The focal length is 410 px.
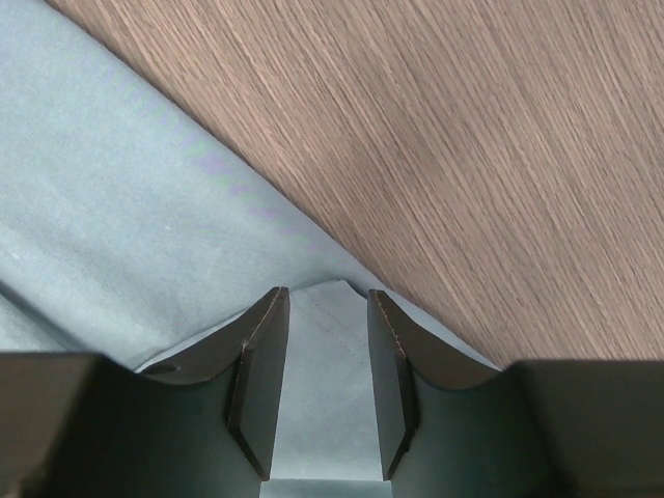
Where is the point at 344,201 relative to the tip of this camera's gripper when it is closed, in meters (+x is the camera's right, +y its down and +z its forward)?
(0.008, -0.040, 0.041)

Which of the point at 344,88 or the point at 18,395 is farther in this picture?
the point at 344,88

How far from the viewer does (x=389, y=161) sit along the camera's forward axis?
0.189m

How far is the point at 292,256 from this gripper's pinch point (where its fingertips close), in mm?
48

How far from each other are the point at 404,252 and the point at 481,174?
5.2 centimetres

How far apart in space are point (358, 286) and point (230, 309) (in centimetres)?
6.2

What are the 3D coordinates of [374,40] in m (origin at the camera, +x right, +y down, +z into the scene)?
(0.018, -0.093, 0.180)

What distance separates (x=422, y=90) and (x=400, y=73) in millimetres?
13

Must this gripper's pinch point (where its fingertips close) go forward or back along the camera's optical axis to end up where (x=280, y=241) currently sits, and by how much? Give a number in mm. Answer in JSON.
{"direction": "forward", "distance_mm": 41}

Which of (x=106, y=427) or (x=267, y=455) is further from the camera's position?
(x=267, y=455)

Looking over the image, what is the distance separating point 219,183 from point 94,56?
0.073m

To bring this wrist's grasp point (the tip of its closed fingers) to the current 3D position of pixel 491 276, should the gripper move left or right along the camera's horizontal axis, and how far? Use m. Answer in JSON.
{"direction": "right", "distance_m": 0.081}

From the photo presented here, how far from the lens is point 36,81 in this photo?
17.4 cm

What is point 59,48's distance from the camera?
17.0 cm

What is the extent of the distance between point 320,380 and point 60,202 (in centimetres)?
14.7

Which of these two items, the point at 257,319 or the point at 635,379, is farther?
the point at 257,319

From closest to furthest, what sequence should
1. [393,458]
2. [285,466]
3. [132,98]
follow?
1. [393,458]
2. [132,98]
3. [285,466]

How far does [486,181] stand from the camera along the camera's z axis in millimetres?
193

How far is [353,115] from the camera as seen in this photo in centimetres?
18.5

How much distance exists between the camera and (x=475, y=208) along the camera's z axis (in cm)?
19.5

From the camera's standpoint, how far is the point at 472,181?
193 millimetres

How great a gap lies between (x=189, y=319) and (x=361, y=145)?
0.380ft

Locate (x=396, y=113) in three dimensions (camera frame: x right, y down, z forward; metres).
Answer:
(0.029, -0.062, 0.186)

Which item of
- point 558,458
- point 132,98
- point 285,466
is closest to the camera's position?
point 558,458

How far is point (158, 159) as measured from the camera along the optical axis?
17.9 centimetres

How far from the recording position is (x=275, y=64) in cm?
17.9

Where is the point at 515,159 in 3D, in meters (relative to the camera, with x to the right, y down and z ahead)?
(0.086, -0.042, 0.192)
